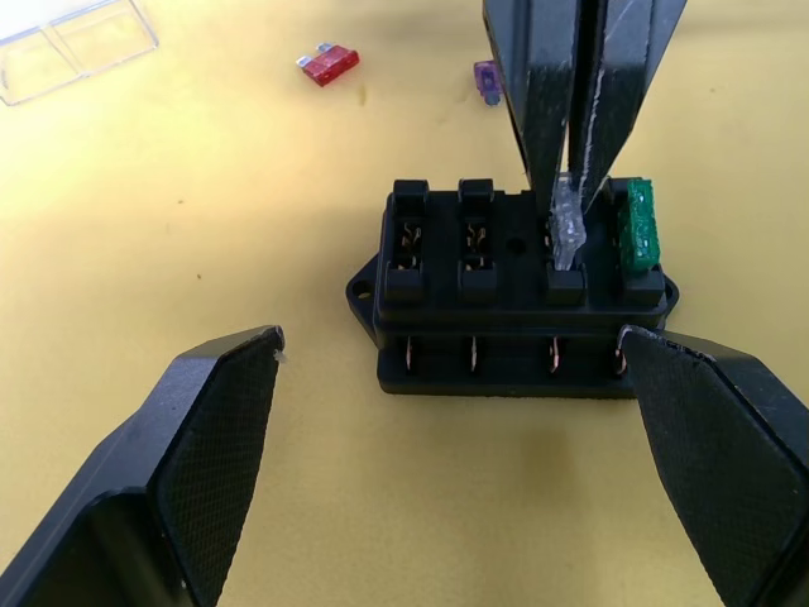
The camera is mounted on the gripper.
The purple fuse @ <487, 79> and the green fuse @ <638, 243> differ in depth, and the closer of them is the green fuse.
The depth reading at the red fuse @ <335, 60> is 18 centimetres.
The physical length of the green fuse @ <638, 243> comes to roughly 2 centimetres.
